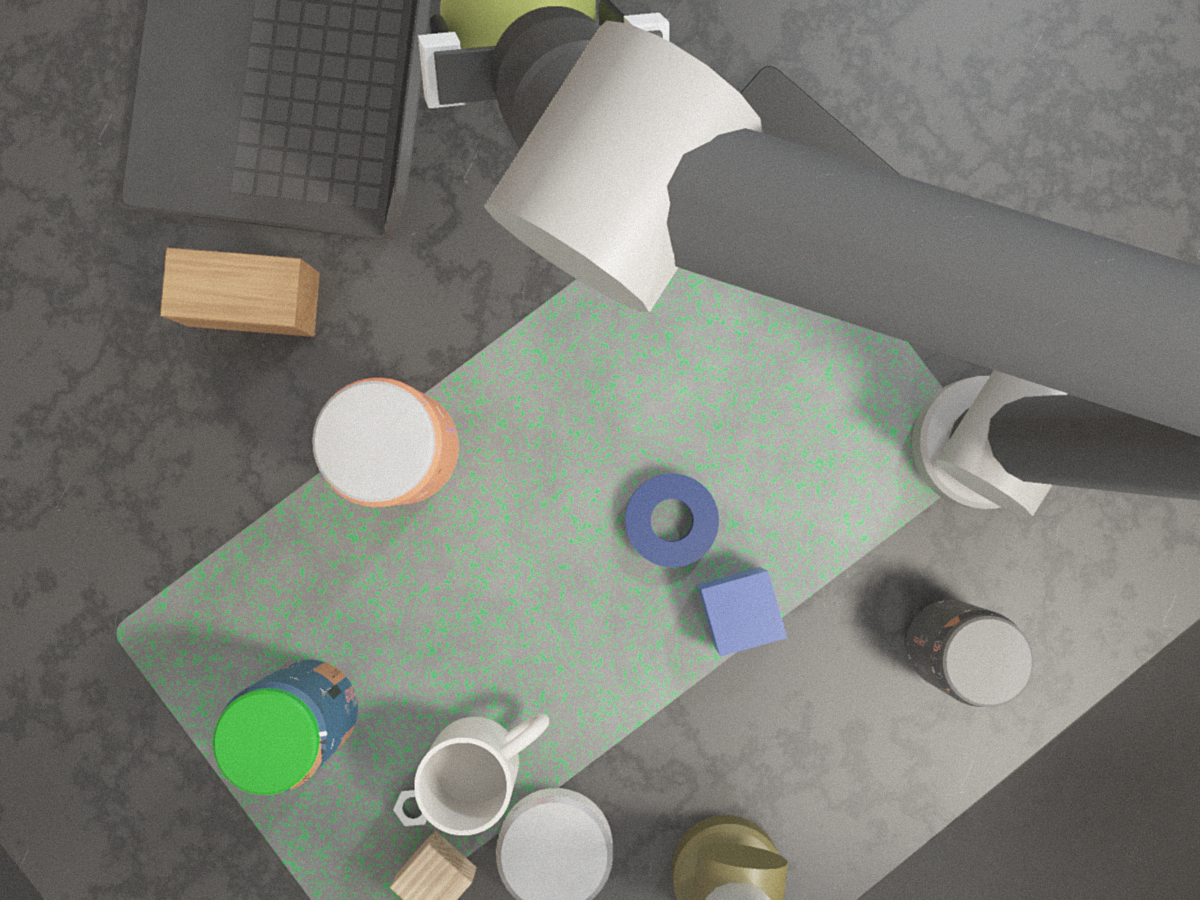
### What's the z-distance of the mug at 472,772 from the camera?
Roughly 103.8 cm from the viewpoint.

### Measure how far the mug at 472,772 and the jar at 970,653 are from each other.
They're about 37.5 cm apart.

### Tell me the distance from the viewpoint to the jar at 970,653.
Close to 93.7 cm.

